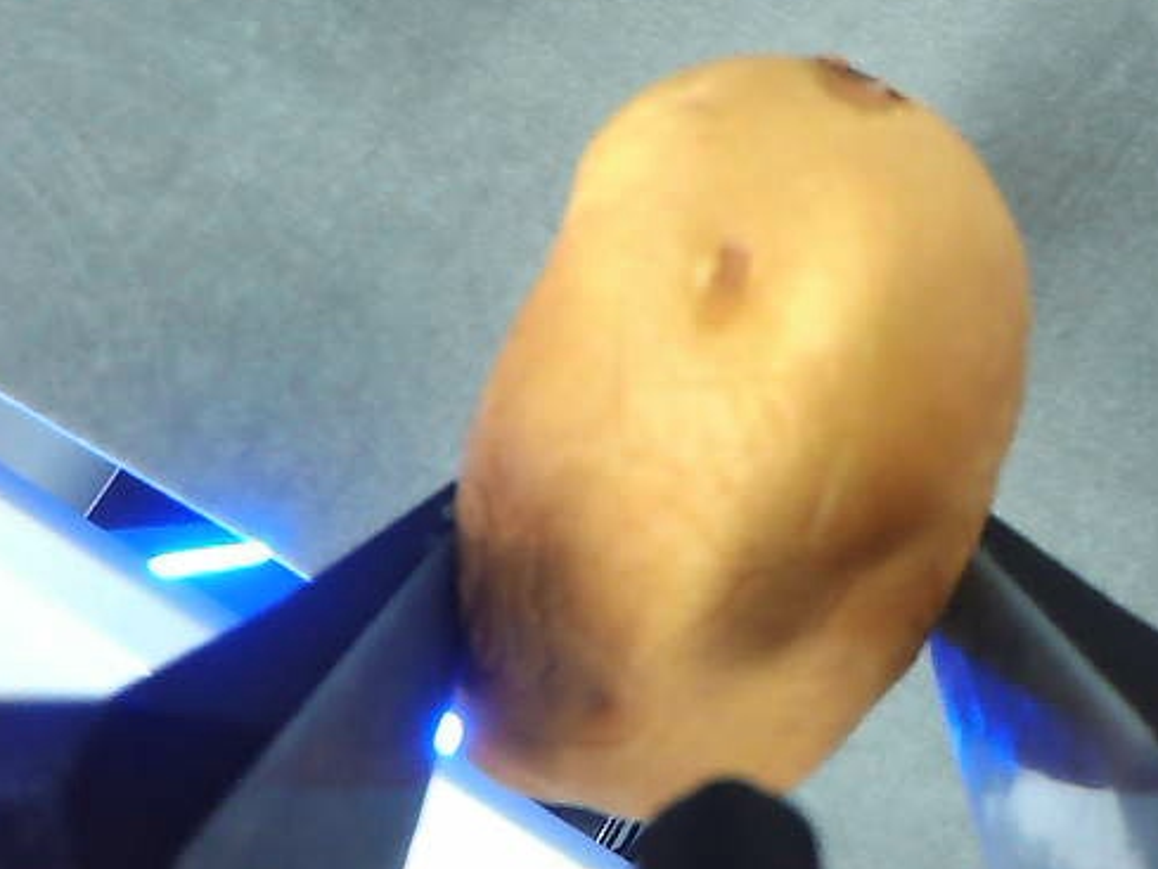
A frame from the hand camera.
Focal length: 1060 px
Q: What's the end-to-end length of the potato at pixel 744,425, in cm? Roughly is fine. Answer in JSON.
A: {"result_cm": 7}
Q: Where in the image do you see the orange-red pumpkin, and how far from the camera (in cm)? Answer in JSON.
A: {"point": null, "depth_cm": null}
